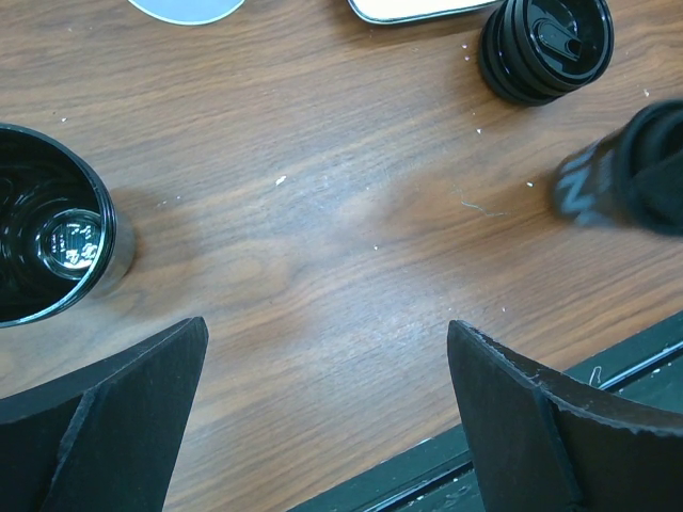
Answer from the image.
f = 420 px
| distance from camera to the point at x=184, y=376 | 5 inches |
| the lidless black cup at x=48, y=240 distance from lens | 10 inches |
| the point at x=146, y=61 vs the point at x=30, y=214 closest | the point at x=30, y=214 |
| the point at x=122, y=358 z distance from camera | 4 inches |
| the point at x=375, y=121 observed depth | 13 inches |
